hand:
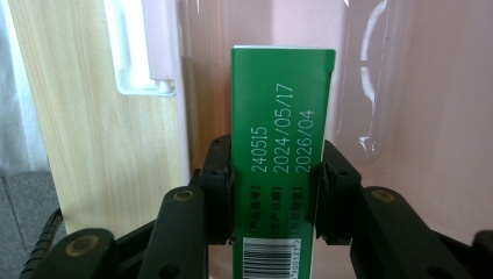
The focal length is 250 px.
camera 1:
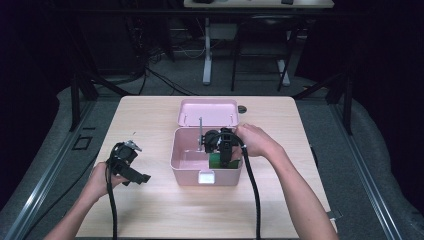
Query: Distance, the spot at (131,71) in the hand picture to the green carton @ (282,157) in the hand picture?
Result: ~73 mm
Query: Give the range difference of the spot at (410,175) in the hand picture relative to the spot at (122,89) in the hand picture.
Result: ~131 mm
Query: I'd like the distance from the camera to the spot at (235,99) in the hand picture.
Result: ~73 mm
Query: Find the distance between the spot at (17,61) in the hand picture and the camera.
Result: ~240 mm
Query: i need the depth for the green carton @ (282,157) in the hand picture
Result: ~77 mm
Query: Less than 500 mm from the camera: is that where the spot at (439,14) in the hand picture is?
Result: yes
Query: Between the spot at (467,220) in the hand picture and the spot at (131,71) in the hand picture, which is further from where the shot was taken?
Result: the spot at (467,220) in the hand picture
